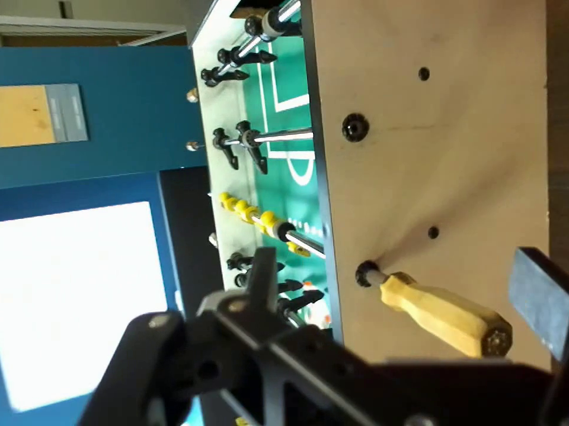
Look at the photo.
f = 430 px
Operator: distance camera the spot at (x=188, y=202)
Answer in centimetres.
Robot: approximately 244.6 centimetres
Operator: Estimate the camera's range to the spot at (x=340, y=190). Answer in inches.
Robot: approximately 16.7 inches
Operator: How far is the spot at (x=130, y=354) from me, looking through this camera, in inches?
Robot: approximately 3.9 inches
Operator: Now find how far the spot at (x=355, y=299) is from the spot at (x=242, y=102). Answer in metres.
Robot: approximately 0.634 metres
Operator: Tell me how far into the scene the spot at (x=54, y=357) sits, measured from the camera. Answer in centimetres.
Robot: approximately 313.1 centimetres
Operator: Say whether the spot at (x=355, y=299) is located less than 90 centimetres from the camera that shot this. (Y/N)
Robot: Y
